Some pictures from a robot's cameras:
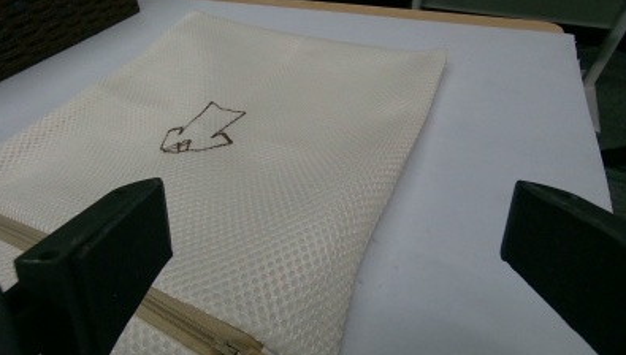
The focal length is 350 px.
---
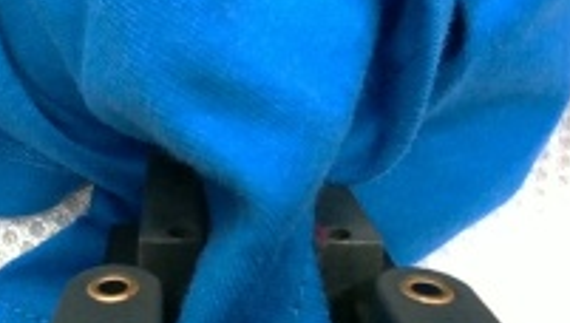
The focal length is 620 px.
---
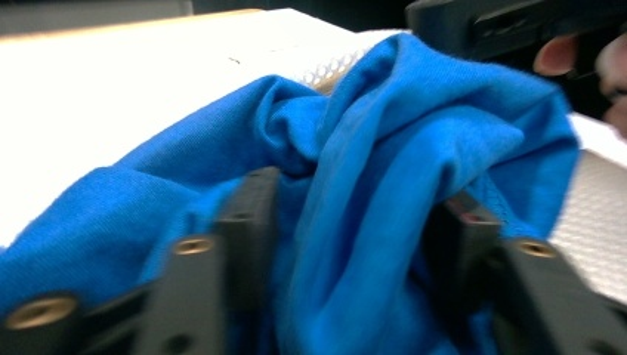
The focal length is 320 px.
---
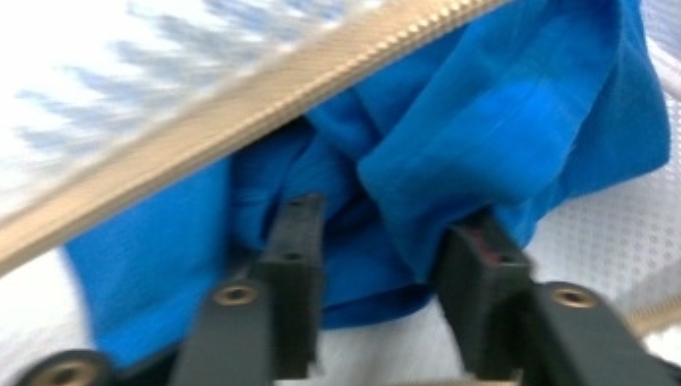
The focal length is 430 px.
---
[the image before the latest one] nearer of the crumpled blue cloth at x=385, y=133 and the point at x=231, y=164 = the crumpled blue cloth at x=385, y=133
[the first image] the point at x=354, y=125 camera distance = 0.265 metres
